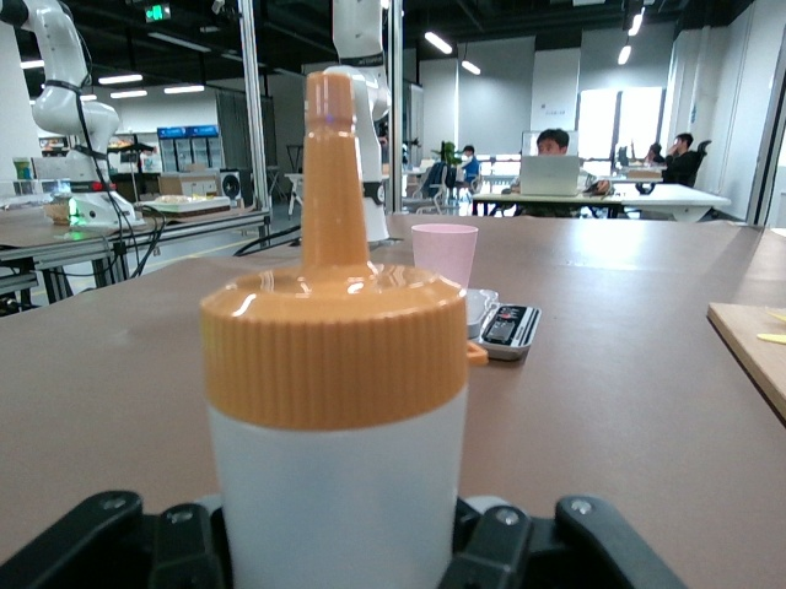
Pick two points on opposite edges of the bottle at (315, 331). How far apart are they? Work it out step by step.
Physical span ≈ 4.9 cm
Endpoints: (203, 331), (466, 331)
Span in the image = 466 - 203 = 263 px
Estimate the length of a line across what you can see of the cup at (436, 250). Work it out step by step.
Physical span ≈ 6.7 cm
Endpoints: (413, 247), (472, 257)
Span in the image = √((472 - 413)² + (257 - 247)²) = 60 px
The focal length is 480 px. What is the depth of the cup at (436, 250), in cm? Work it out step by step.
Distance = focal length · physical span / span in the image = 480 · 6.7 / 60 = 53.6 cm
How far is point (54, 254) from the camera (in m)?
1.269
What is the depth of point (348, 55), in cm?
105.5
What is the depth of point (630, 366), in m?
0.467
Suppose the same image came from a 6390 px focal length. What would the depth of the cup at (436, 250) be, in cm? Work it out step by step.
Distance = focal length · physical span / span in the image = 6390 · 6.7 / 60 = 713.5 cm
